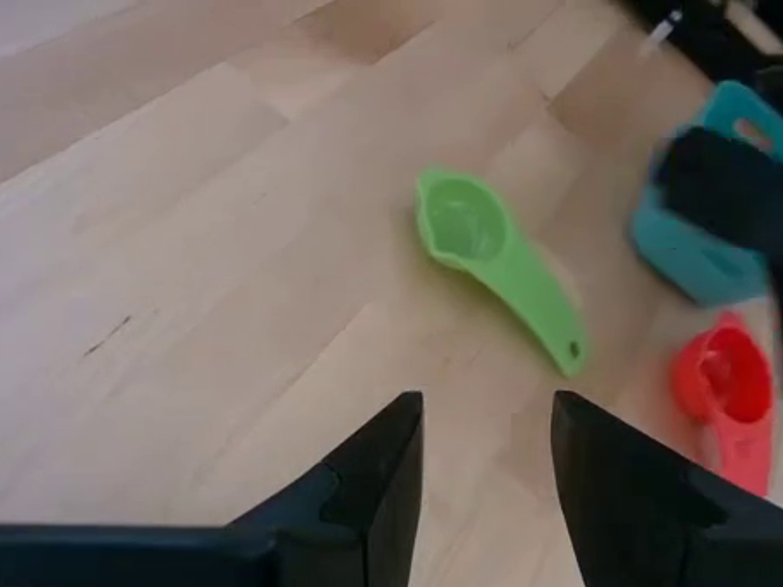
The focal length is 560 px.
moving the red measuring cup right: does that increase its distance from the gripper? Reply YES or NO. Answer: YES
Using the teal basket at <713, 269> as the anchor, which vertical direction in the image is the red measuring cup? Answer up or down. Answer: Down
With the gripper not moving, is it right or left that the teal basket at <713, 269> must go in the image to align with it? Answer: Left
